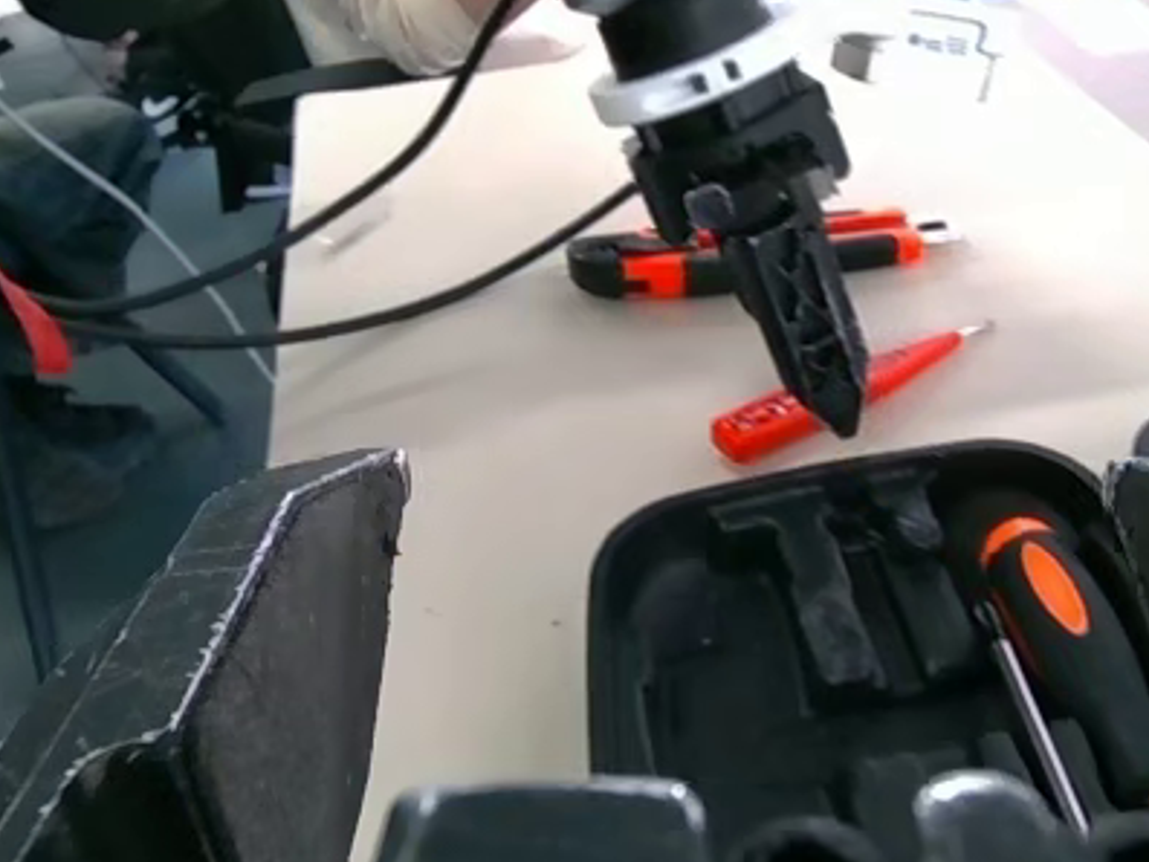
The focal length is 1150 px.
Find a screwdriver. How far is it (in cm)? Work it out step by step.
Position in the image: (1060, 620)
Edge pixels: (1042, 690), (1127, 641)
Span in pixels = √((1127 - 1042)² + (690 - 641)²) = 98 px
True span ≈ 2.3 cm
Distance = focal length · true span / span in pixels = 1150 · 2.3 / 98 = 27.0 cm
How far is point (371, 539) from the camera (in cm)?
9.2
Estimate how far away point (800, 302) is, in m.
0.330
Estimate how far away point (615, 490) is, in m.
0.356
